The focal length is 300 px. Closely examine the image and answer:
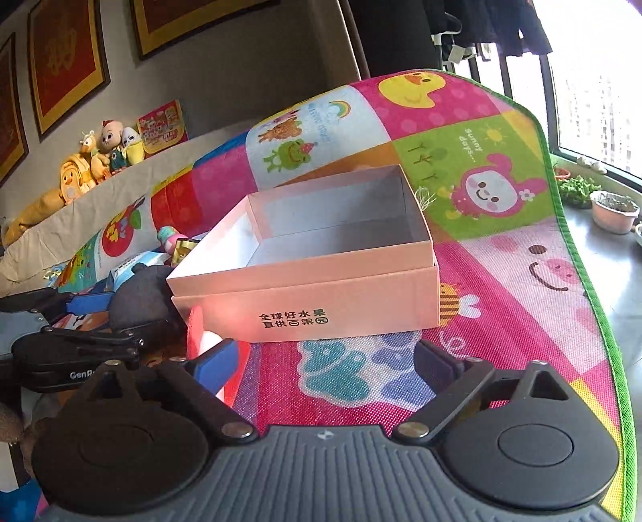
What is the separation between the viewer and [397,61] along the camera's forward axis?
74.9 centimetres

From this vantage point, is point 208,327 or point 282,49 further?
point 282,49

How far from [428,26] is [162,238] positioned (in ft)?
3.308

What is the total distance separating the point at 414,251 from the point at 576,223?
1.792 meters

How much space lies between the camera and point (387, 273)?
0.587 ft

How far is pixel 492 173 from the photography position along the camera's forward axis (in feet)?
1.125

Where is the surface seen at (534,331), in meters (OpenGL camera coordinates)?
(0.145, -0.042, -0.168)

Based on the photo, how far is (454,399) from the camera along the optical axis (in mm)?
67

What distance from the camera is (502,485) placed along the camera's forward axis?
3.5cm

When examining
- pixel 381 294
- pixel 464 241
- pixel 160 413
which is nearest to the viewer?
pixel 160 413

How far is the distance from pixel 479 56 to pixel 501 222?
7.768ft

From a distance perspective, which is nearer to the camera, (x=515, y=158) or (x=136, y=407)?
(x=136, y=407)

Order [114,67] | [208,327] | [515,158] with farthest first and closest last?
1. [114,67]
2. [515,158]
3. [208,327]

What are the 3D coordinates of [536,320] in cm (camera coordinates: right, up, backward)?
(15.2, -3.6, -17.5)

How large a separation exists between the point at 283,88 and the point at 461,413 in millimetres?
1279

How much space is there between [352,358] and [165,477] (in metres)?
0.165

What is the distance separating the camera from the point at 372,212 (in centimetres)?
35.9

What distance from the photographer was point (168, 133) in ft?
3.671

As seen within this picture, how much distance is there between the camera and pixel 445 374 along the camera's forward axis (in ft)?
0.323

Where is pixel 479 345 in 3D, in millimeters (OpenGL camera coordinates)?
(101, -49, -174)

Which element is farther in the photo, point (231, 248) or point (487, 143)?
point (487, 143)

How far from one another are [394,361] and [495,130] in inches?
14.96

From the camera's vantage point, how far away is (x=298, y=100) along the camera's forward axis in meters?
1.075
